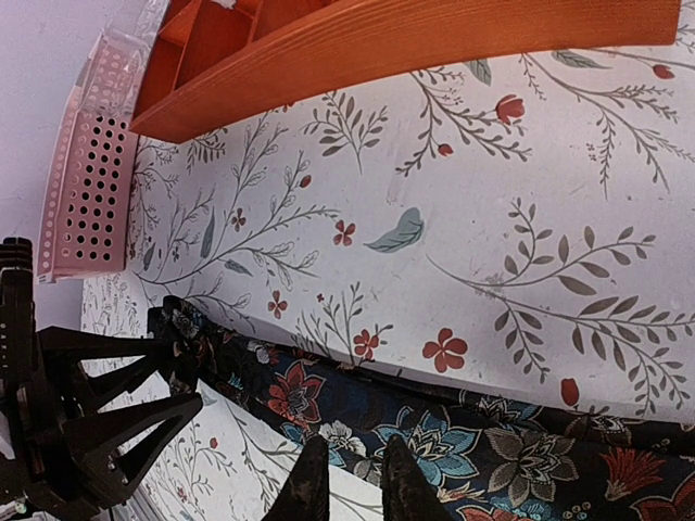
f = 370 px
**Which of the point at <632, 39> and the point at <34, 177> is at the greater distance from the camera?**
point at <34, 177>

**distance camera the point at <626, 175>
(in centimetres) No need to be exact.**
10

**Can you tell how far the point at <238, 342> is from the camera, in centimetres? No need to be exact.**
18

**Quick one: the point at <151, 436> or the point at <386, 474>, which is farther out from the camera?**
point at <151, 436>

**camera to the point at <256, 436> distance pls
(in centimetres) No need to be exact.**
19

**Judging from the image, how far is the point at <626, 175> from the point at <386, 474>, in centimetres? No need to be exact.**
11

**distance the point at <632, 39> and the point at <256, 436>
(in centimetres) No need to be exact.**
26

